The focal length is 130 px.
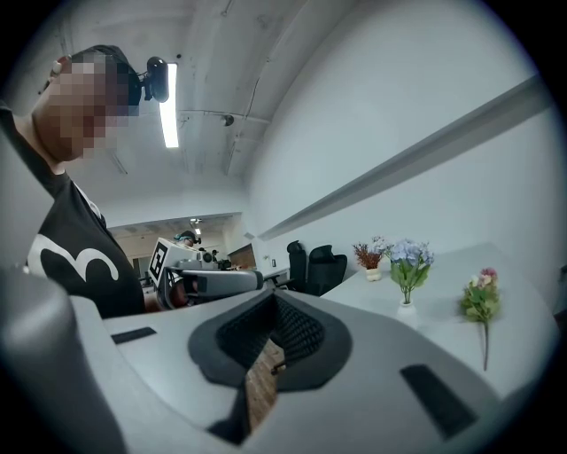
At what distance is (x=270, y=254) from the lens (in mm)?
2870

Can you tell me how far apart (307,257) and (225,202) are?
217.5 centimetres

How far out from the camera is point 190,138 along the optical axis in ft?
5.981

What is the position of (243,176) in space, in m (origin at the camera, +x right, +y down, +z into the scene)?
(-0.892, -1.270, 3.208)

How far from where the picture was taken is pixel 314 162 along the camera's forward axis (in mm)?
1287

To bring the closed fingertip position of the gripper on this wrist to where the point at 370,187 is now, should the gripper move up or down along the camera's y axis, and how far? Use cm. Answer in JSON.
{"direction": "up", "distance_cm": 38.7}

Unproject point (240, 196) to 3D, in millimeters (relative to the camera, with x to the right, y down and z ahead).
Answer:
(-905, -733, 3082)

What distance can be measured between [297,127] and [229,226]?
3414mm

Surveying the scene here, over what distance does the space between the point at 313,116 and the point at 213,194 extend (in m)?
2.489

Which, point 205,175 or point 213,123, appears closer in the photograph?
point 213,123

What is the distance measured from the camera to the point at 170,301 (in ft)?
0.435

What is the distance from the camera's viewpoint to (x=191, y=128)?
162.7cm

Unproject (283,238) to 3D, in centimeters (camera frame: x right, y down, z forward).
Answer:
(9.2, 20.4, 230.7)

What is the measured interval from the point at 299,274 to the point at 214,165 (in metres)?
2.891

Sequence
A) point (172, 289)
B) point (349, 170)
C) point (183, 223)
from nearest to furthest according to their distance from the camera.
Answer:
1. point (172, 289)
2. point (349, 170)
3. point (183, 223)

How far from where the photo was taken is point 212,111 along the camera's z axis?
4.657 feet

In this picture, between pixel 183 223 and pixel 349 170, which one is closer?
pixel 349 170

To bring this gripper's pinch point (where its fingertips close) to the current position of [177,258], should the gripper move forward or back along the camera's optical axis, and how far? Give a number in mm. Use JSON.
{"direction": "forward", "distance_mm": 61}

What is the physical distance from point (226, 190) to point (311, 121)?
7.761 ft

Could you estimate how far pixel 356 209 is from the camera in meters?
1.125

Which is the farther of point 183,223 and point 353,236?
point 183,223

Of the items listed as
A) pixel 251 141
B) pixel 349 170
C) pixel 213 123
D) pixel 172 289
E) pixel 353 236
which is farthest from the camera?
pixel 251 141

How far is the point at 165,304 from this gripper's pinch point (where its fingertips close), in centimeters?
15.8

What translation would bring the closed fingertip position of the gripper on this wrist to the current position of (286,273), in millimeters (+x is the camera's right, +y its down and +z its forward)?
(145, 745, 2127)

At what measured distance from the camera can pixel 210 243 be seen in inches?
167.71

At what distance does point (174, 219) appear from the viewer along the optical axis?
235.1 cm

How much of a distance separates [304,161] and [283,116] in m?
0.837
